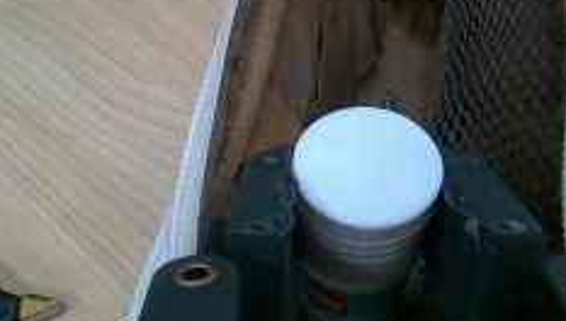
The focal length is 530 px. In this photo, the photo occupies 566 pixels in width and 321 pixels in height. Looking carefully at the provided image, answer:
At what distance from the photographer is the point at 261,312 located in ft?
0.250

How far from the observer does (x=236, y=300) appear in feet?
0.212

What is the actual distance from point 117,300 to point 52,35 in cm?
16.1

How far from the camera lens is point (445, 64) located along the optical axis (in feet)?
0.542

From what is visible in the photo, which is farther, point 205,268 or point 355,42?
point 355,42

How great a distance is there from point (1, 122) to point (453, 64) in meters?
0.216

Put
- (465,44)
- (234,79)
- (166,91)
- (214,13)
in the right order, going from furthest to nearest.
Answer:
1. (214,13)
2. (166,91)
3. (465,44)
4. (234,79)

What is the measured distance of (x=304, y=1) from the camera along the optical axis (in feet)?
0.527

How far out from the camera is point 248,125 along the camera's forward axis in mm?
123

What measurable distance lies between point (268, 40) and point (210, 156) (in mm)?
53

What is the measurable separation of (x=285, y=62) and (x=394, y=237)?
7.7cm

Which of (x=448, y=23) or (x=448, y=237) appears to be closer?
(x=448, y=237)

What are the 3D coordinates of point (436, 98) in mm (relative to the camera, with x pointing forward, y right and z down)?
(164, 49, -20)

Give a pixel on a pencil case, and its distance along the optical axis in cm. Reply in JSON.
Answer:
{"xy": [482, 59], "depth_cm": 14.9}

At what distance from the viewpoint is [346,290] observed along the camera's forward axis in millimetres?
94

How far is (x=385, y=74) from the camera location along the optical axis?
232mm

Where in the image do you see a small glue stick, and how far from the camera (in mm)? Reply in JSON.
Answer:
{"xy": [363, 232], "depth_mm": 82}

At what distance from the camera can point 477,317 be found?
0.074 meters

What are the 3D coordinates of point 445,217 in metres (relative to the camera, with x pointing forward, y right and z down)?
(0.083, 0.026, 0.009)
